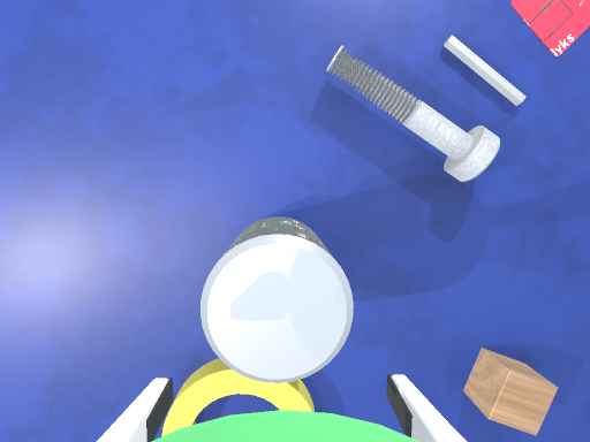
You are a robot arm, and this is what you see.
which of the can located at (277, 303) and the bolt located at (422, 119) does the camera see from farther away
A) the can
B) the bolt
-> B)
What's the depth to the block located at (509, 391)?
A) 0.140 meters
B) 0.506 meters
C) 0.266 meters
D) 0.963 meters
-> C)
From the camera's point of view, is the spot at pixel (6, 390) more than 0.1 meters away?
A) No
B) Yes
-> B)
How far does the camera sit from the spot at pixel (443, 16)?
A) 0.095 meters
B) 0.278 meters
C) 0.163 meters
-> B)
